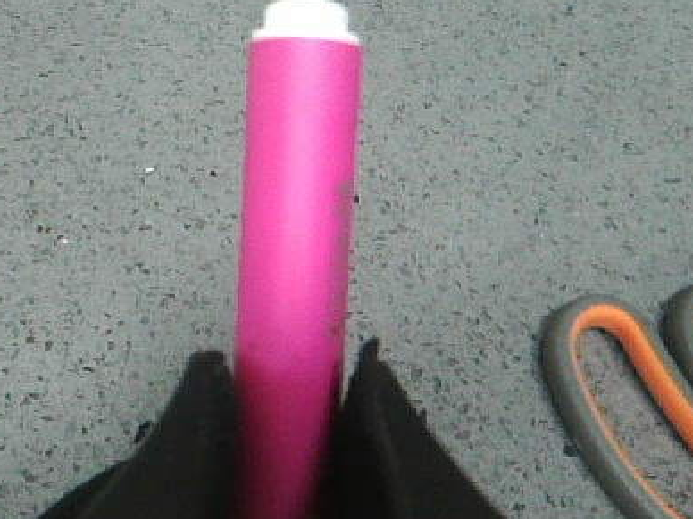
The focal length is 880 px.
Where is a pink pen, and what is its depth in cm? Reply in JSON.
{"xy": [304, 74], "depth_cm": 10.1}
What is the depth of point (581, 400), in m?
0.227
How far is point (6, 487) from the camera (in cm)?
21.6
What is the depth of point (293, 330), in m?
0.103
